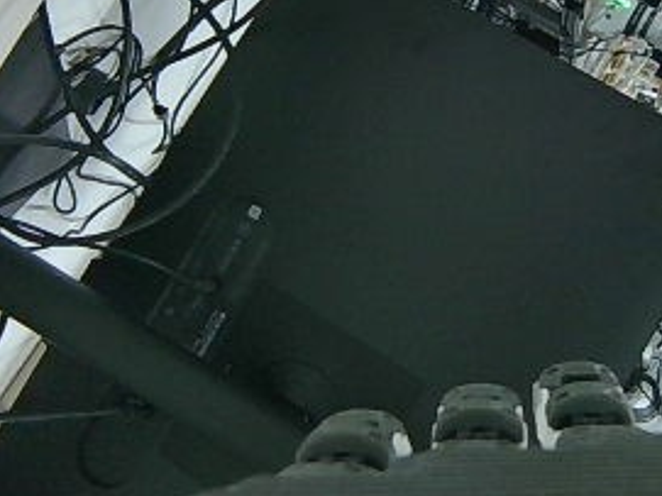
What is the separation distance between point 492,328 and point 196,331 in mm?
180

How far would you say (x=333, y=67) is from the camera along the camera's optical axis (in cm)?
70.7

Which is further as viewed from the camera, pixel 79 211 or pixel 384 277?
pixel 79 211

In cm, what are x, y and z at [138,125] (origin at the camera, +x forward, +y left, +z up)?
(88.0, 14.3, 9.3)

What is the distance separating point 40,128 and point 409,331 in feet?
0.809

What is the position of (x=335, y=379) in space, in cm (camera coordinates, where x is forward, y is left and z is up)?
(68.4, -0.4, -7.7)

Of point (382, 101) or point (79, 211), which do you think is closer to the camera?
point (382, 101)

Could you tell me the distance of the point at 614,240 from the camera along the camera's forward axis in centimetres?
64.4

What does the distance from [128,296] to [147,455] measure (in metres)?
0.096

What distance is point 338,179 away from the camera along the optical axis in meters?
0.696

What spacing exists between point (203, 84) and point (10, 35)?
0.440 meters

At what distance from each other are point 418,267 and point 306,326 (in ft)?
0.250

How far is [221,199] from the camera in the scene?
71.6 cm

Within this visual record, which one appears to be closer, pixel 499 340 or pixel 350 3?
pixel 499 340

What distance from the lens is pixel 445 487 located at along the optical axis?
9.8 centimetres

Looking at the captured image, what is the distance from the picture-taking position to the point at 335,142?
700 mm

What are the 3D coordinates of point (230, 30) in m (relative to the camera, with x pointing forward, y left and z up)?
(0.694, 0.060, 0.131)

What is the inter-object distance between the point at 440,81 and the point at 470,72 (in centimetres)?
1.9

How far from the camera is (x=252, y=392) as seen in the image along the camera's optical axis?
630 millimetres

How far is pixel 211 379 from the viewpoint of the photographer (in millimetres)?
624

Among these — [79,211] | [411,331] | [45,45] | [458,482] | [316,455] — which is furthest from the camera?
[79,211]

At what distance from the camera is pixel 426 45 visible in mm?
691

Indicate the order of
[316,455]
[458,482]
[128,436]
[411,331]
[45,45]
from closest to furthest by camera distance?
[458,482] → [316,455] → [45,45] → [411,331] → [128,436]
